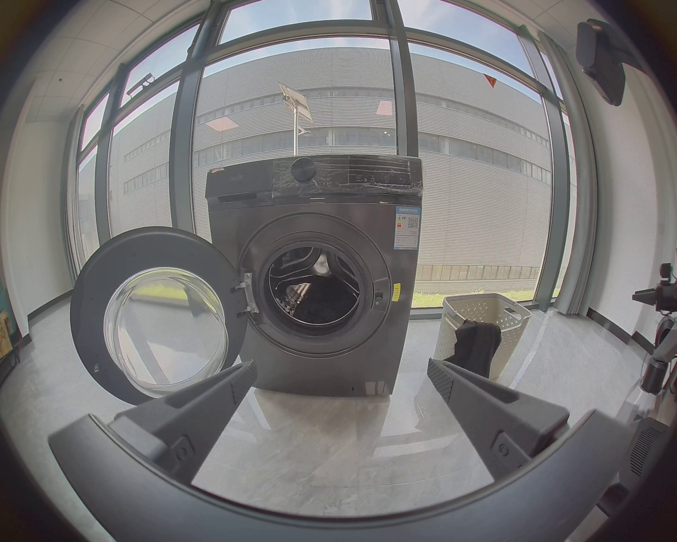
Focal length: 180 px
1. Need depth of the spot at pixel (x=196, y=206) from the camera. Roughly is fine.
around 1.08 metres
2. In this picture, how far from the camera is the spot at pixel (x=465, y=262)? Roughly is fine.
around 1.09 metres
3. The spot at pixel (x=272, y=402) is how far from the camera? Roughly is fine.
around 0.62 metres
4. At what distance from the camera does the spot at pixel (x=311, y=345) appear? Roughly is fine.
around 0.57 metres
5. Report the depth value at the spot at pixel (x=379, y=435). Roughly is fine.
around 0.49 metres
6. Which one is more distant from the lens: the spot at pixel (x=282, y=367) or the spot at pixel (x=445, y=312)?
the spot at pixel (x=445, y=312)
